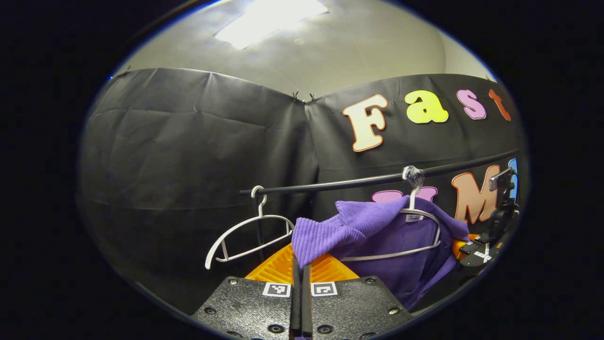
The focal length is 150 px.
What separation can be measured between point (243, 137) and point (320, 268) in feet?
1.904

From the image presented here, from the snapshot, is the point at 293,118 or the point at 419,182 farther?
the point at 293,118

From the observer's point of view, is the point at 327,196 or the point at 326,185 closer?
the point at 326,185

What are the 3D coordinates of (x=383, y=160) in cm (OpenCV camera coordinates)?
(37.9, -6.1, 62.6)

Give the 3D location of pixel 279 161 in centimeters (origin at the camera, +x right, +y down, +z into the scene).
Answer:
(-10.4, -5.5, 67.1)

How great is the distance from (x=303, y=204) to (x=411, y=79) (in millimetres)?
1031

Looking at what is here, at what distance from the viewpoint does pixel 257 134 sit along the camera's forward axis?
613mm

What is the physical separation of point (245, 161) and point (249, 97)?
379mm

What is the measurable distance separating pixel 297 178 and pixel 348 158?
0.283 metres

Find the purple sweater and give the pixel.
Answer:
[377,236]

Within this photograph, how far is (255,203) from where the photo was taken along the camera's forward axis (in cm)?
37.1

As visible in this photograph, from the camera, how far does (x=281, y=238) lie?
0.438 metres

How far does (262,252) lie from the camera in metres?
0.350

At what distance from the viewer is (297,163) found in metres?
0.757

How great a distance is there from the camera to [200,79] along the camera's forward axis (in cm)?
43.0

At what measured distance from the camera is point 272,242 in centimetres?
38.7

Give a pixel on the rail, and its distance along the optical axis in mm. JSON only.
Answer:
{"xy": [358, 182], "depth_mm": 262}

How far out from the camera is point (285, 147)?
725 mm

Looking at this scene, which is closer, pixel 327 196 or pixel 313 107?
pixel 327 196
